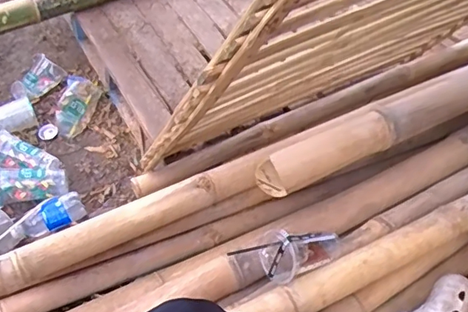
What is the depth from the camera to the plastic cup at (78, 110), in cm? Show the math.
Opposite edges: (87, 79), (63, 137)
True size across the line of sight ≈ 16.7 cm
Size in pixels = √((87 − 63)² + (137 − 79)²) = 63 px
Focal length ≈ 500 px
Depth = focal length × true size ÷ size in pixels = 500 × 16.7 ÷ 63 = 132.5 cm
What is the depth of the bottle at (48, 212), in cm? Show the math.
Opposite edges: (19, 228), (82, 202)
True size across the line of sight ≈ 14.6 cm
Size in pixels = √((82 − 19)² + (228 − 202)²) = 68 px
Depth = focal length × true size ÷ size in pixels = 500 × 14.6 ÷ 68 = 107.4 cm
